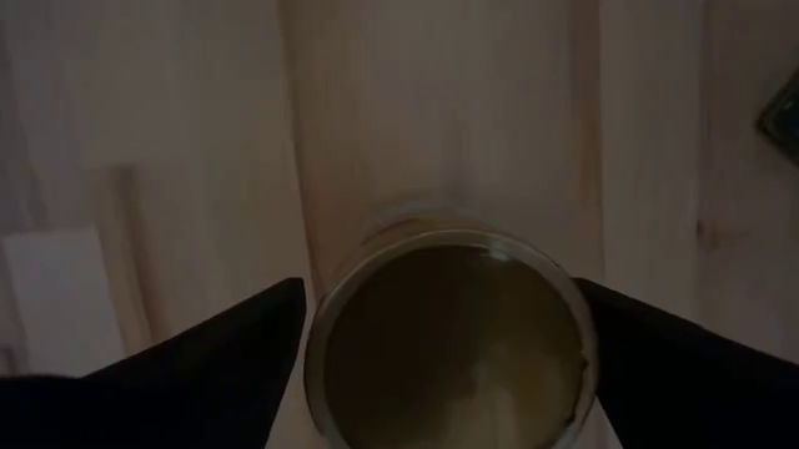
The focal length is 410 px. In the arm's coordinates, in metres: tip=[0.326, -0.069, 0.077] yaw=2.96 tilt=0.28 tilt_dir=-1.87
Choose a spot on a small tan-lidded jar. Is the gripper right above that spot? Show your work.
Small tan-lidded jar: at (451, 337)
Going straight down, the gripper lands at: (439, 298)
Gap right in the image ≈ 0.000 m
Gap up in the image ≈ -0.003 m
Image right, in the arm's axes = (cos(yaw), sin(yaw)) = (cos(2.96), sin(2.96)) = (-0.984, 0.181)
Image up, in the arm's axes = (-sin(yaw), cos(yaw)) = (-0.181, -0.984)
Move = gap right × image right + gap up × image up = 0.000 × (-0.984, 0.181) + (-0.003) × (-0.181, -0.984) = (0.001, 0.003) m
Target = tip + move = (0.326, -0.069) + (0.001, 0.003) = (0.327, -0.066) m
Distance to move = √(0.001² + 0.003²) = 0.003 m
Lined up (within 0.02 m)? 0.003 < 0.02, so yes
